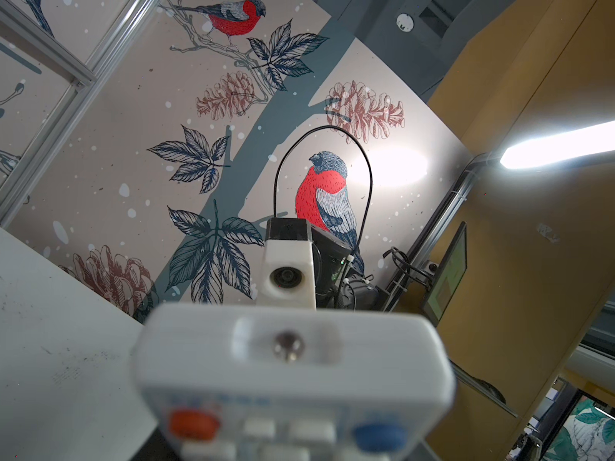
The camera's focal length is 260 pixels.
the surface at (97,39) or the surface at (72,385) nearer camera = The surface at (72,385)
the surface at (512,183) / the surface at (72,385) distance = 125.8 centimeters
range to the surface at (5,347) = 36.6 centimeters
